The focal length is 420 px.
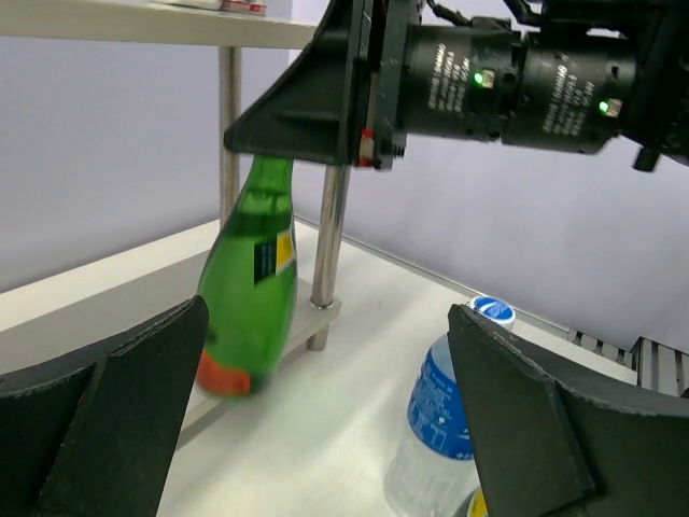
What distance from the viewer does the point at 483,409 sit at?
11.0 cm

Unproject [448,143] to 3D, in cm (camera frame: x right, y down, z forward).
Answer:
(17.1, -19.0, 68.2)

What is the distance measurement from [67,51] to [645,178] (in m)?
0.743

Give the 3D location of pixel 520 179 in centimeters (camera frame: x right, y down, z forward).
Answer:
(27.1, -12.5, 63.9)

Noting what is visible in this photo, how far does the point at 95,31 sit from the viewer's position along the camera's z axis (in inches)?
7.24

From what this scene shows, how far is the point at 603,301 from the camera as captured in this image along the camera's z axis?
63.2cm

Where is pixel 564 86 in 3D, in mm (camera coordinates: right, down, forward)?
(104, -81, 195)

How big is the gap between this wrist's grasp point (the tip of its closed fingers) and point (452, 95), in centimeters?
13.0

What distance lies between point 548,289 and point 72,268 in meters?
0.722

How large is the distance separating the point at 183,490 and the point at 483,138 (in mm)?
351

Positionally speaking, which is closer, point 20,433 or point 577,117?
point 20,433

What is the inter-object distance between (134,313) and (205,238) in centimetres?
30.2

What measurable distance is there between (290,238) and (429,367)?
0.425ft

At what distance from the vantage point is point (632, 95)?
0.194 metres

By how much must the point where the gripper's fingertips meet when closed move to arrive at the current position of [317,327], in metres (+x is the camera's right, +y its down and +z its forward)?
(-0.023, 0.057, 0.321)

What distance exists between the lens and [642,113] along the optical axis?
198 millimetres

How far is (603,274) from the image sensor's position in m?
0.619

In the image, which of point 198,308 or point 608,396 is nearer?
point 608,396

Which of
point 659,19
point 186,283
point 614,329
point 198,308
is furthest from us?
point 614,329

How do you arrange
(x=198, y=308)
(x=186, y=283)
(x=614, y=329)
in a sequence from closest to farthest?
1. (x=198, y=308)
2. (x=186, y=283)
3. (x=614, y=329)

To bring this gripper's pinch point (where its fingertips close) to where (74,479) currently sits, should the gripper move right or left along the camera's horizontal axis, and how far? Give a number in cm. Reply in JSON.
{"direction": "left", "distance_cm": 4.5}

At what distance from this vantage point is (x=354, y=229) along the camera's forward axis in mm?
846

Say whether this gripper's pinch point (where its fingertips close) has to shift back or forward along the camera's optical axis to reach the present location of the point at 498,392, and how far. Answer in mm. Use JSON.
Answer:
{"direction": "back", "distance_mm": 50}

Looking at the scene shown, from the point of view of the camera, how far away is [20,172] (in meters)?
0.502

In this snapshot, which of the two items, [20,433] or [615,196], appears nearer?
[20,433]

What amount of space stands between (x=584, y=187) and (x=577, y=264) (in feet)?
0.383

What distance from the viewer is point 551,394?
7.4 centimetres
